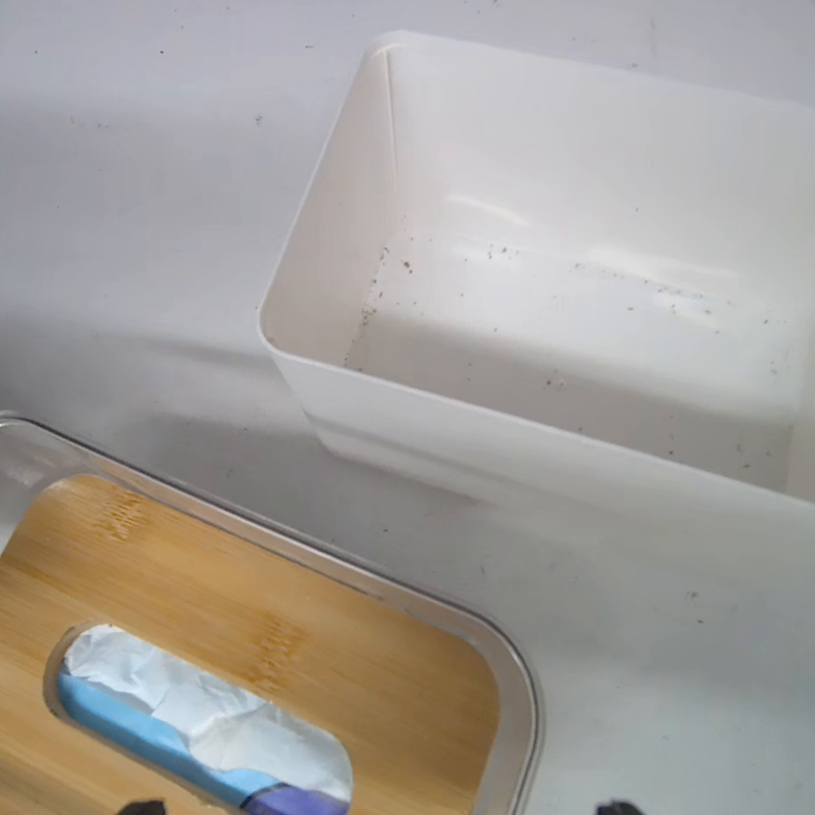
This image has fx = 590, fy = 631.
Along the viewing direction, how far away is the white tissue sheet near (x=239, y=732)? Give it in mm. about 184 mm
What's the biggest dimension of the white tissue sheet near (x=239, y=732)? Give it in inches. about 4.0 in
